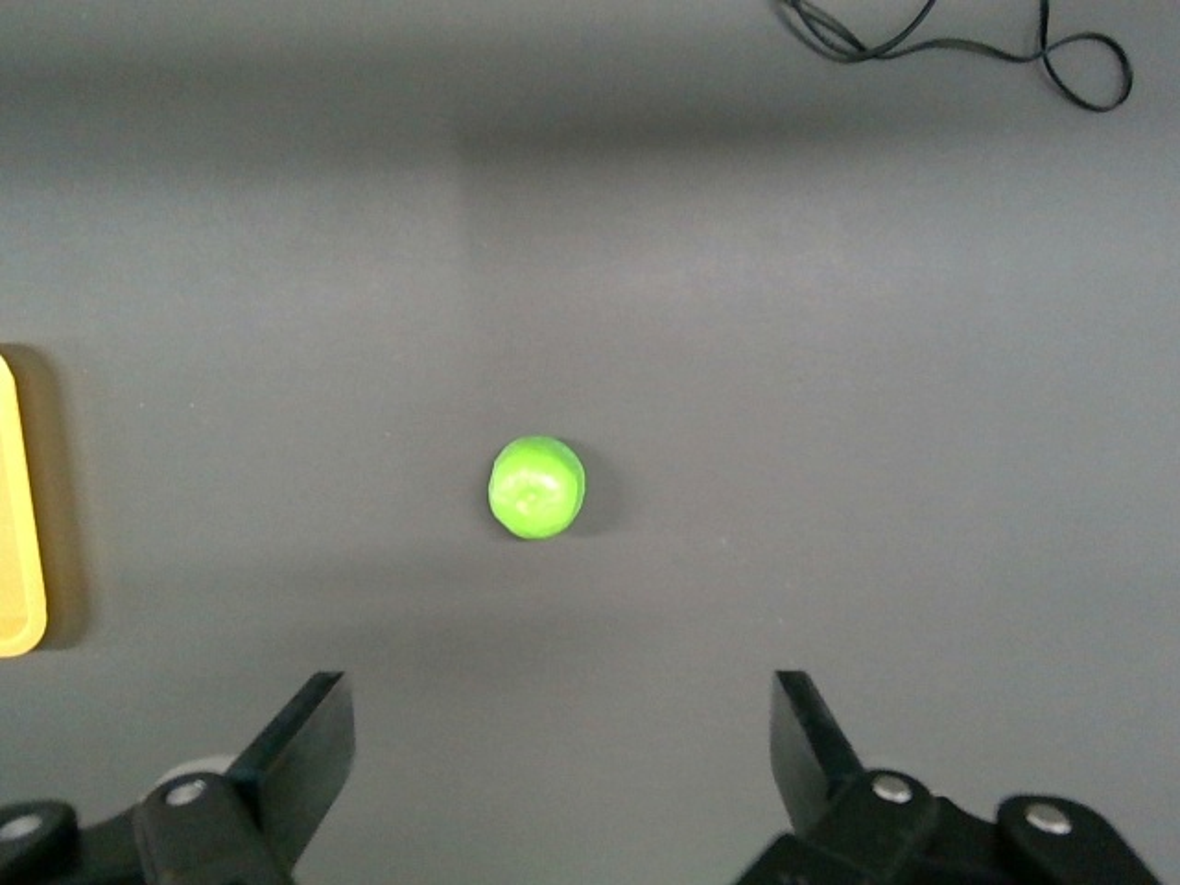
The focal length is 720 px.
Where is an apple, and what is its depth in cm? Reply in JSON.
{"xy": [537, 487], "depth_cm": 52.4}
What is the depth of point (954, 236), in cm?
55.6
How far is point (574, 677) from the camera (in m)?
0.609
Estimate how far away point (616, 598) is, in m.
0.599
